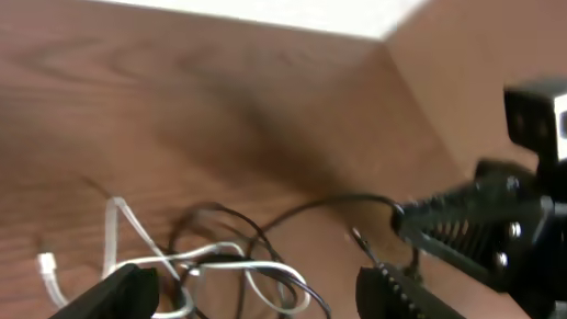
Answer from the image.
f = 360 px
lens-to-spot at pixel (21, 23) distance:
37.4 centimeters
larger camera distance the spot at pixel (190, 73) or the spot at pixel (98, 112):
the spot at pixel (190, 73)
the spot at pixel (114, 34) vs the spot at pixel (80, 281) nearer:
the spot at pixel (80, 281)
the spot at pixel (168, 212) camera distance:
38.6 centimeters
the spot at pixel (241, 274) range from camera:
40.9 centimeters
direct distance the spot at pixel (114, 34)–the spot at pixel (168, 212):
24.8 centimeters
line length the spot at pixel (98, 112) to the spot at pixel (190, 73):
15.5 centimeters
